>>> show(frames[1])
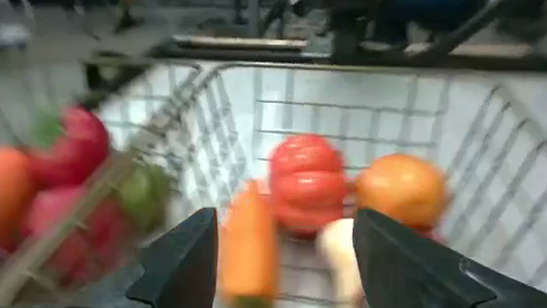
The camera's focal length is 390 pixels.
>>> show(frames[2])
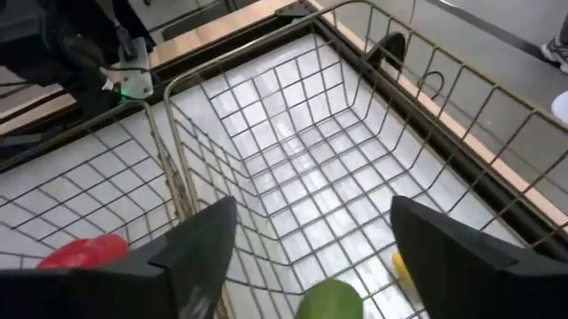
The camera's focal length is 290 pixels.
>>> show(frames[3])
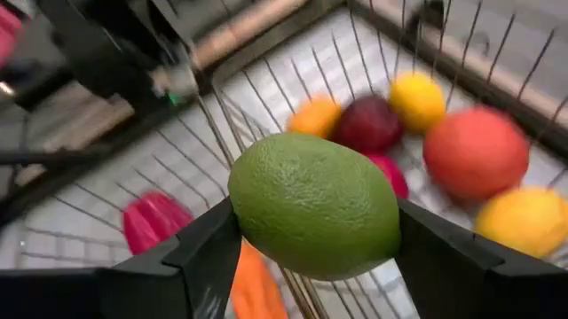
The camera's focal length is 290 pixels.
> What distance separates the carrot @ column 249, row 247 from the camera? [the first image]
around 10.5 in
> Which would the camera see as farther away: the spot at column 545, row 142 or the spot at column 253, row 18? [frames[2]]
the spot at column 545, row 142
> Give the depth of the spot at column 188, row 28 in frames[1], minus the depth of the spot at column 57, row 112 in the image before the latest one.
154.1 in
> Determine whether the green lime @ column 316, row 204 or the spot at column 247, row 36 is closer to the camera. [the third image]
the green lime @ column 316, row 204
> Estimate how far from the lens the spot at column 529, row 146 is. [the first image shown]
around 18.6 in
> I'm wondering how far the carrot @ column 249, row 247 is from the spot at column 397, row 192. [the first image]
around 4.5 in
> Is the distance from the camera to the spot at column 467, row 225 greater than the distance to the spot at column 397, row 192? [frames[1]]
yes
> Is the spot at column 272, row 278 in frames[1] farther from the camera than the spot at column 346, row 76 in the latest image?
no
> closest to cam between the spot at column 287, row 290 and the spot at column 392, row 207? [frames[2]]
the spot at column 392, row 207
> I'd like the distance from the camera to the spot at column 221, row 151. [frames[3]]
around 16.7 in
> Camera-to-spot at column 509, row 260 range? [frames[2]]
around 2.4 in
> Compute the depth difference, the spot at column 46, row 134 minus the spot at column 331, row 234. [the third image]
around 21.1 in
